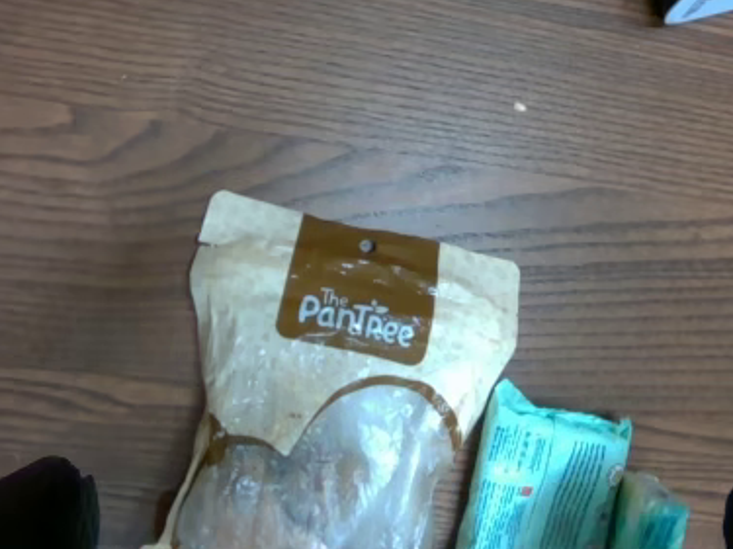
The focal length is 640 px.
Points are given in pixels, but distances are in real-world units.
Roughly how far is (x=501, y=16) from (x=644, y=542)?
0.265 meters

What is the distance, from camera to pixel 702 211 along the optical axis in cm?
34.0

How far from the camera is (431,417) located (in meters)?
0.295

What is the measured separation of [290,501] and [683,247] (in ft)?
0.797

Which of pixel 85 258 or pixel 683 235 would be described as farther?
pixel 683 235

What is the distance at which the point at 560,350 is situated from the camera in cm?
33.0

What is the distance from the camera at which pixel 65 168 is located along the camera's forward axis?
29.7 centimetres

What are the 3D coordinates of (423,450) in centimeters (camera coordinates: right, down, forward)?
(2.6, 8.2, 29.4)

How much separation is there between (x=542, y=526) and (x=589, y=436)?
0.165ft

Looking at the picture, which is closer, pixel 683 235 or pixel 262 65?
pixel 262 65

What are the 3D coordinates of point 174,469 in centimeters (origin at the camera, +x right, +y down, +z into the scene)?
(-9.1, 9.3, 30.5)

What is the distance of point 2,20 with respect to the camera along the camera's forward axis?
0.293 metres

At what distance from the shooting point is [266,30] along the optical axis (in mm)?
308

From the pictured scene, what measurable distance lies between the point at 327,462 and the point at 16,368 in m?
0.149

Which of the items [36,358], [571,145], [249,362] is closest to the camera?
[249,362]

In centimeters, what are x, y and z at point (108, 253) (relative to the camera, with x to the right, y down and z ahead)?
(-12.0, -1.0, 30.0)

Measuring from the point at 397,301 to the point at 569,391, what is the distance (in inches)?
4.38

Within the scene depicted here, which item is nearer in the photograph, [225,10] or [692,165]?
[225,10]

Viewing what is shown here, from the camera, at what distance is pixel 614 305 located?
33.4cm

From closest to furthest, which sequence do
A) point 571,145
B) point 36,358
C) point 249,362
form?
point 249,362, point 36,358, point 571,145

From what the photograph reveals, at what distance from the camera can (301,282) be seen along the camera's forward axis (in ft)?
0.947

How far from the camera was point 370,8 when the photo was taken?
1.033 feet

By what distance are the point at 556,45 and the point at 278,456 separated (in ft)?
0.809
